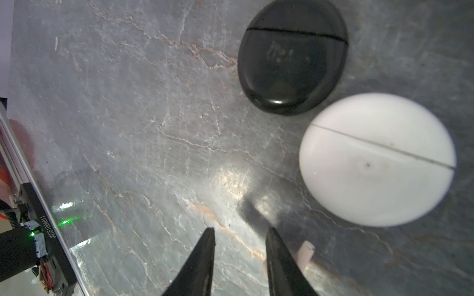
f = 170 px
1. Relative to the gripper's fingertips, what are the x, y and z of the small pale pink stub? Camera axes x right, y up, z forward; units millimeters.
38, -8, -1
